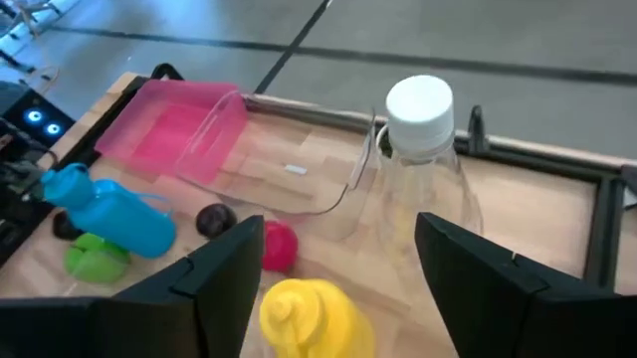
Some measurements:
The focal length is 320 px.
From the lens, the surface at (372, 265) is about 40.7 centimetres away.
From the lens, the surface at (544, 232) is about 36.7 centimetres away.
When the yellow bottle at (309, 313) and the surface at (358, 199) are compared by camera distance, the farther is the surface at (358, 199).
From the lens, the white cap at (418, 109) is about 14.4 centimetres away.
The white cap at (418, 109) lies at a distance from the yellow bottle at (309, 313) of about 15.5 centimetres.
